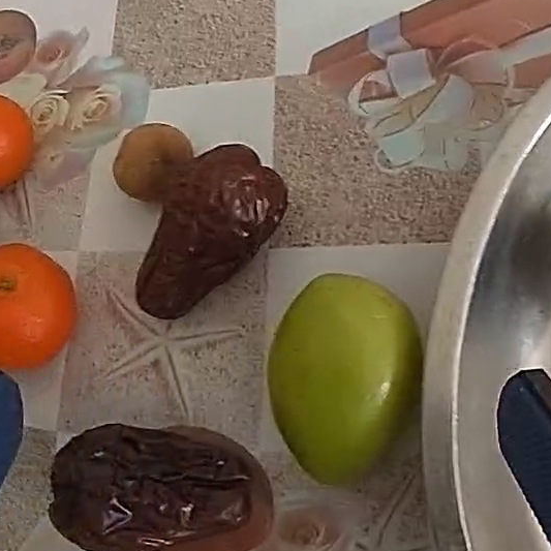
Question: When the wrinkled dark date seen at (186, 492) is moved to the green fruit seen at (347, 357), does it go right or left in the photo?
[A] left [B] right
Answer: [B] right

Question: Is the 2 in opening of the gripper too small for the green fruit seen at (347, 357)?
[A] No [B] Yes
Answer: [A] No

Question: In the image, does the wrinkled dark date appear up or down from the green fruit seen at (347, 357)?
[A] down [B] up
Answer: [A] down

